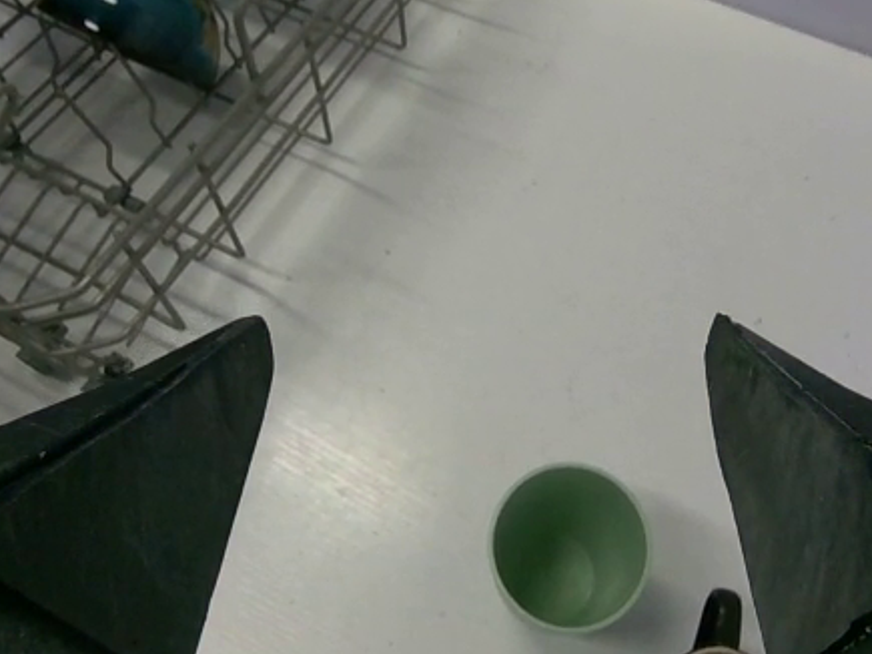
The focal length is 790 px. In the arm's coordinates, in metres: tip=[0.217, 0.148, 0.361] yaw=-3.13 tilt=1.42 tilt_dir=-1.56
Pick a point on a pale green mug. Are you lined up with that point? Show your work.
Pale green mug: at (572, 548)
Going straight down, the gripper lands at: (492, 564)
Error right in the picture ≈ 0.046 m
Error up in the picture ≈ 0.023 m
Picture right, in the arm's axes = (cos(yaw), sin(yaw)) = (cos(-3.13), sin(-3.13)) = (-1.000, -0.012)
Picture up, in the arm's axes = (-sin(yaw), cos(yaw)) = (0.012, -1.000)
Move = error right · picture right + error up · picture up = 0.046 · (-1.000, -0.012) + 0.023 · (0.012, -1.000) = (-0.046, -0.024) m
Goal = tip + move = (0.217, 0.148) + (-0.046, -0.024) = (0.171, 0.124) m
Length of the move = √((-0.046)² + (-0.024)²) = 0.052 m
Lined up (within 0.02 m)? 0.052 ≥ 0.02, so no
